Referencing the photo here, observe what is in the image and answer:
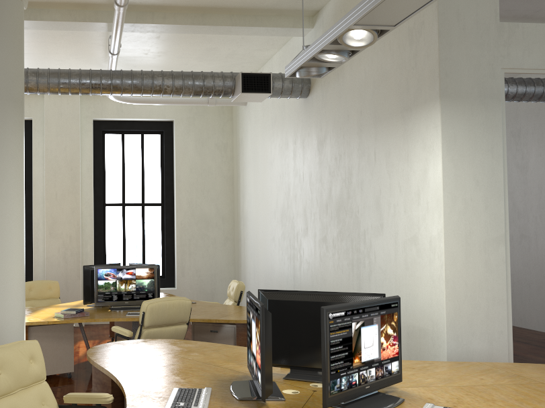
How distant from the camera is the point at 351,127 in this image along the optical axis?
6841 millimetres

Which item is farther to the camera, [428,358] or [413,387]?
[428,358]

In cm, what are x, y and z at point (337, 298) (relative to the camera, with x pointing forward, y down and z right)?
(387, 60, 39)

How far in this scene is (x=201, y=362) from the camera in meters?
4.26

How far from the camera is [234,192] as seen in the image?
1176 centimetres

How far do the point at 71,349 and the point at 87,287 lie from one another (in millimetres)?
974

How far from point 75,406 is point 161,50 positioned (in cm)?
640

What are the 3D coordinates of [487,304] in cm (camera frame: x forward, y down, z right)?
(531, 83, 172)

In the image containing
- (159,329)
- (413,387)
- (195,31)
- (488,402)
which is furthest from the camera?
(195,31)

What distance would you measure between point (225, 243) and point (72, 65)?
14.9ft

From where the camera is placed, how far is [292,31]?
798 cm

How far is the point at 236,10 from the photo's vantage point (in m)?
7.47

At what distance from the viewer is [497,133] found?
542 centimetres

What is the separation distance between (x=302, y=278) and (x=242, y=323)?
5.89 ft

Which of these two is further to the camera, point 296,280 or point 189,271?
point 189,271

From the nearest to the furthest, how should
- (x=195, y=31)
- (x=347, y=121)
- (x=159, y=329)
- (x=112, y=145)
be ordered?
(x=159, y=329)
(x=347, y=121)
(x=195, y=31)
(x=112, y=145)

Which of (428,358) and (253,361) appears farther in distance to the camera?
(428,358)

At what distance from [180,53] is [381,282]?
4818 millimetres

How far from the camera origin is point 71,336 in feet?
21.8

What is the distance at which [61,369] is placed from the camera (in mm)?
6538

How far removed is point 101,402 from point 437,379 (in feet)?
6.90

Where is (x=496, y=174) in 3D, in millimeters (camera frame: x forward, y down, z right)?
(5398, -235, 1799)

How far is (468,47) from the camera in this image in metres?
5.39
